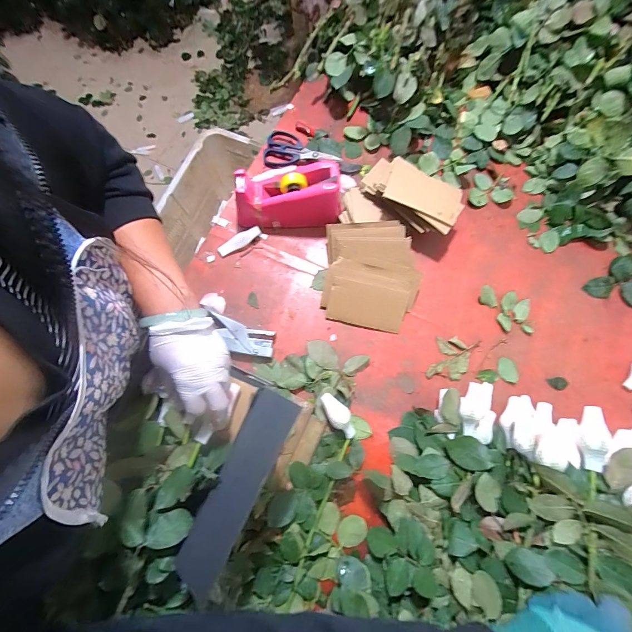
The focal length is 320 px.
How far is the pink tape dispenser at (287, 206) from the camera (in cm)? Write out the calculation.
Edges: (235, 201), (341, 192)
True size ~ 20.8 cm
Size in the image = sqrt((341 - 235)**2 + (201 - 192)**2) = 106 px
Depth = focal length * true size / size in the image = 320 * 20.8 / 106 = 62.8 cm
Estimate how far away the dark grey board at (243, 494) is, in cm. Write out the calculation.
Edges: (281, 395), (187, 589)
True size ~ 24.3 cm
Size in the image = sqrt((281 - 187)**2 + (589 - 395)**2) = 216 px
Depth = focal length * true size / size in the image = 320 * 24.3 / 216 = 36.0 cm
